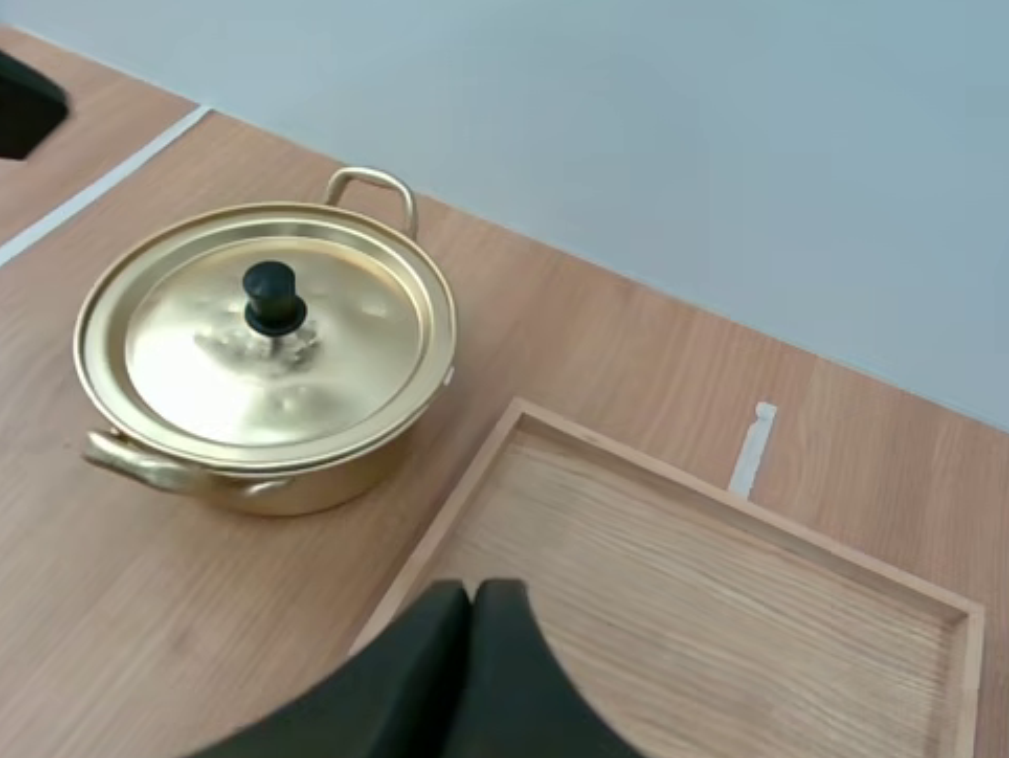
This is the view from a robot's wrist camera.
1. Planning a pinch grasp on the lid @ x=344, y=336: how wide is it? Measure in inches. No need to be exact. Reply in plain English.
The width across the lid @ x=344, y=336 works out to 7in.
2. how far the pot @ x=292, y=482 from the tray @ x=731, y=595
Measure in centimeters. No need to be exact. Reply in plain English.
Going straight from the pot @ x=292, y=482 to the tray @ x=731, y=595 covers 21cm.
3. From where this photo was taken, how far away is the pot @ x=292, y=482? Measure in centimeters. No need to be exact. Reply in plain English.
The estimated depth of the pot @ x=292, y=482 from the camera is 35cm.
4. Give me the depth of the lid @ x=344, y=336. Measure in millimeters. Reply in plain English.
The lid @ x=344, y=336 sits 376mm from the camera.
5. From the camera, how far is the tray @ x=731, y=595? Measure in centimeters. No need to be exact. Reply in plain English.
The range from the camera to the tray @ x=731, y=595 is 40cm.
